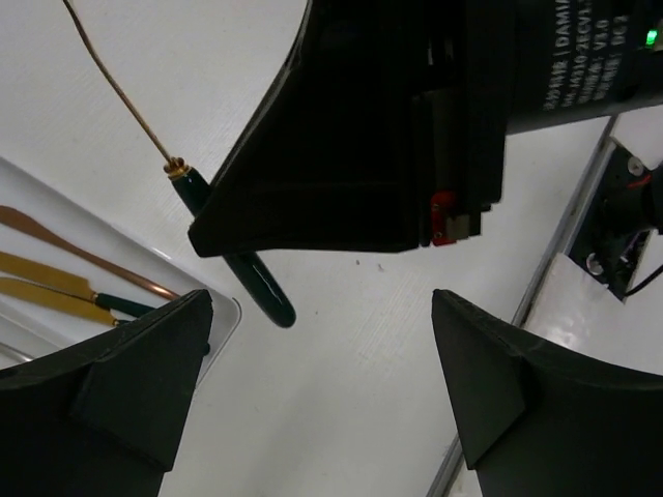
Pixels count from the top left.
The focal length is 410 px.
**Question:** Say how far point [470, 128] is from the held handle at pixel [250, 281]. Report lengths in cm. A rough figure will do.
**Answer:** 10 cm.

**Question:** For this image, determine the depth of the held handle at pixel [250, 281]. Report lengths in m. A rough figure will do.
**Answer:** 0.17 m.

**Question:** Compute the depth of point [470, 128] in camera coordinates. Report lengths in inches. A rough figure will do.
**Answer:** 4 in.

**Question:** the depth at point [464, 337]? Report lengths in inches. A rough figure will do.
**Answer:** 4 in.

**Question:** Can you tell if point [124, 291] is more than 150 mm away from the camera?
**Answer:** Yes.

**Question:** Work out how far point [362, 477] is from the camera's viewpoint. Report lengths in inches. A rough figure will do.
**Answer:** 17 in.

